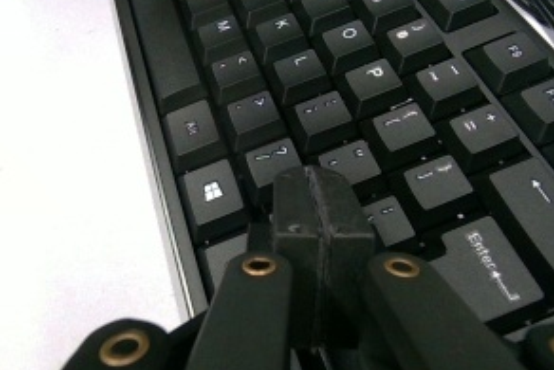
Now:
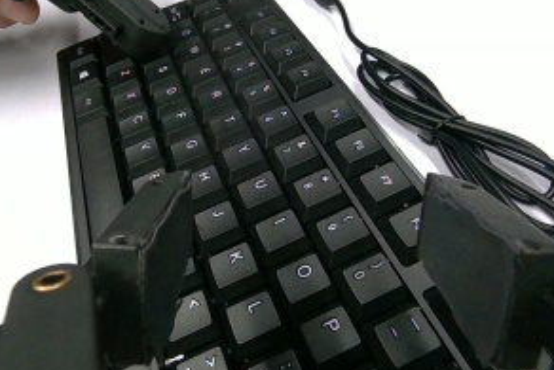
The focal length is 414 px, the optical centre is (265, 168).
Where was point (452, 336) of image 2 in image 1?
[487, 81]
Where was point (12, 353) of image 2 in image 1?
on the gripper
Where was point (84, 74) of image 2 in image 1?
out of view
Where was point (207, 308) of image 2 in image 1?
[254, 64]
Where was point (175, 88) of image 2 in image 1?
out of view
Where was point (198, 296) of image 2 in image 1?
[244, 55]
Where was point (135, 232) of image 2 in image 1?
on the gripper
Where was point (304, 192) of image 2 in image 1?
out of view
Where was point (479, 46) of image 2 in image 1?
out of view
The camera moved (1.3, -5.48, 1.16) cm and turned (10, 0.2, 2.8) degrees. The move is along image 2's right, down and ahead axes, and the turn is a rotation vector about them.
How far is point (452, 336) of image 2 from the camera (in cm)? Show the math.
Same point in image 1: (487, 81)
Lens distortion: small
Without the rotation = (487, 81) rotated by (-10, -0.2, -2.8) degrees = (477, 144)
Disparity in y = 144 − 336 = -192 px
Pixels from centre = 144 − 168 = -24 px
Depth = (focal length × move down − pixels from centre × move ahead) / disparity = (414 × (-5.48) − (-24) × 1.16) / (-192) = (-2268.72 − (-27.84)) / (-192) = -2240.88 / (-192) = 11.7 cm
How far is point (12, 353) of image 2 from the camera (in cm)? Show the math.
Same point in image 1: it moves with the camera, so can't triangulate
Estimated depth ≈ 5.1 cm
